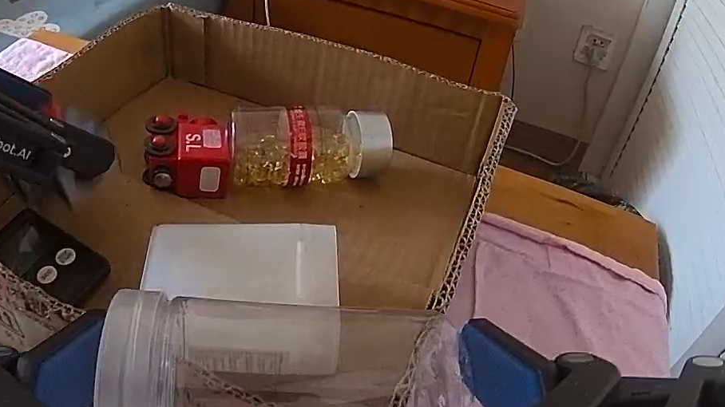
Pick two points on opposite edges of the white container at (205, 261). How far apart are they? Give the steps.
Physical size: about 8.2 cm
Edge pixels: (146, 258), (337, 265)
Apparent size = sqrt((337 - 146)^2 + (265 - 258)^2) = 191 px
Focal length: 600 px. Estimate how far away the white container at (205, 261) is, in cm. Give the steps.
Distance from the camera = focal length * physical size / apparent size = 600 * 8.2 / 191 = 25.8 cm
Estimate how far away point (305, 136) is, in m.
0.327
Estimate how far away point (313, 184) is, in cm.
35.8
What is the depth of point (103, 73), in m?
0.373
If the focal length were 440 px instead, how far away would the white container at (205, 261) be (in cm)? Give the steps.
Distance from the camera = focal length * physical size / apparent size = 440 * 8.2 / 191 = 18.9 cm
